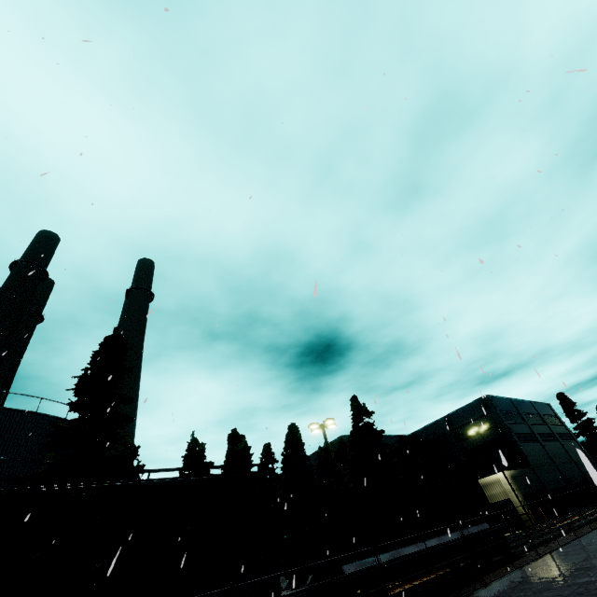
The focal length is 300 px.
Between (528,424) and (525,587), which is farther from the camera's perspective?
(528,424)

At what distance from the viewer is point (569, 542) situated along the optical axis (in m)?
16.9

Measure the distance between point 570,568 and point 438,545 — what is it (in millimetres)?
4540

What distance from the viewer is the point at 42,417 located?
21281mm

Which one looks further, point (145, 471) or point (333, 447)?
point (333, 447)

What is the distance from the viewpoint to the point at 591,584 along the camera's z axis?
855cm

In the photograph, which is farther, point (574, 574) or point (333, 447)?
point (333, 447)

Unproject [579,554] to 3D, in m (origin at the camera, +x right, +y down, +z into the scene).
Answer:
(11.98, 10.90, 12.71)

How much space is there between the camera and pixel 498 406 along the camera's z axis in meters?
45.5

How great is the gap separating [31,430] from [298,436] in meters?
26.9

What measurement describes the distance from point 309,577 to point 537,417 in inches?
2309

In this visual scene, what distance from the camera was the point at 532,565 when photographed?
13039 mm

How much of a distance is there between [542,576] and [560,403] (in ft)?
266

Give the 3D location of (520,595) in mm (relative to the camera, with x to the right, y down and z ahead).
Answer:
(6912, 9269, 9312)

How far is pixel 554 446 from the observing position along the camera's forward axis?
47094 mm

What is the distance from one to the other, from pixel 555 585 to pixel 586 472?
56.4m

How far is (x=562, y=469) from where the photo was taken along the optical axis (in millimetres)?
43438

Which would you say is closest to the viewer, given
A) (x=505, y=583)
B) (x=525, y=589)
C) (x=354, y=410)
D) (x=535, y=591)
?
(x=535, y=591)

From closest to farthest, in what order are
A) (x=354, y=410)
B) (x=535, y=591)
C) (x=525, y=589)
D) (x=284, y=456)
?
(x=535, y=591)
(x=525, y=589)
(x=354, y=410)
(x=284, y=456)

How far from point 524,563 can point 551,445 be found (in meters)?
44.5

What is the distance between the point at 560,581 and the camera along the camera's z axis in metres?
9.63

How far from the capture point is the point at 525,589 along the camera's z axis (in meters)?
9.84

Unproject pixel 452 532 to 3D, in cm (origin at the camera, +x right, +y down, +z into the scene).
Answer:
(745, 1127, 1440)
